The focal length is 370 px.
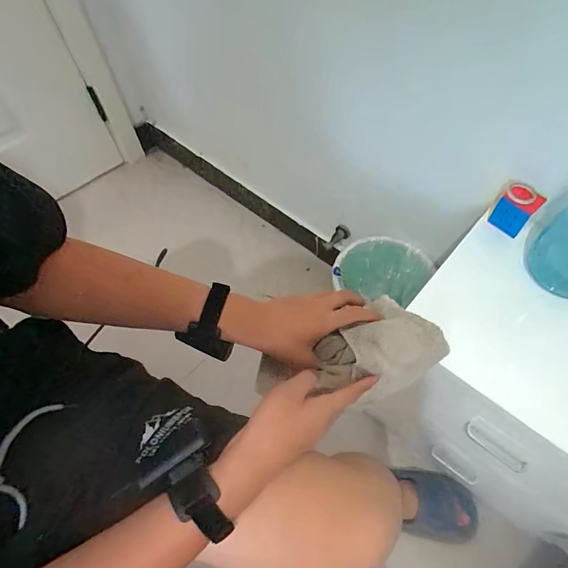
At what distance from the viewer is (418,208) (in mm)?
794

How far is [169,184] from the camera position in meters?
1.50

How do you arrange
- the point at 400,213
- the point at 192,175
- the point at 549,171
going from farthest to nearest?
the point at 192,175
the point at 400,213
the point at 549,171

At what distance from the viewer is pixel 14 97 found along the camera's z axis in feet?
3.89

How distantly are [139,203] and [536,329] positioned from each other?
4.631 ft

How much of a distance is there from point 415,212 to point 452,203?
0.10 meters

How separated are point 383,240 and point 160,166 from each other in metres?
0.99

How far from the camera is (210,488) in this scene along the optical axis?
30.7 cm

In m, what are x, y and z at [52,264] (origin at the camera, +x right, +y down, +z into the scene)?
(-0.217, -0.016, 0.389)

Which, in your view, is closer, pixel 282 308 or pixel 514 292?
pixel 282 308

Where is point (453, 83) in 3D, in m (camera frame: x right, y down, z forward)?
(0.217, -0.251, 0.460)

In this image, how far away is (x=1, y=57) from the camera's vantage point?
1.15 m

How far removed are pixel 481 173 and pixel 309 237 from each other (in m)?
0.61

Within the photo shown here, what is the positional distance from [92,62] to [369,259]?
1069 millimetres

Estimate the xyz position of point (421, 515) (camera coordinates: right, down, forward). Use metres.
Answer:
(0.284, 0.478, 0.692)

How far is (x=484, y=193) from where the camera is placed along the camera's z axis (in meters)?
0.65

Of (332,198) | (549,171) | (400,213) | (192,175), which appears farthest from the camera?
(192,175)

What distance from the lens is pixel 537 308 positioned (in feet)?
1.85

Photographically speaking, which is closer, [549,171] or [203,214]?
[549,171]

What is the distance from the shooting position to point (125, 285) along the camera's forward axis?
0.41 metres

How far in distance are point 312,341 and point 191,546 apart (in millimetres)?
235

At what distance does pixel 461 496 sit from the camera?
2.366ft

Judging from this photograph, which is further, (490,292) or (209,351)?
(490,292)
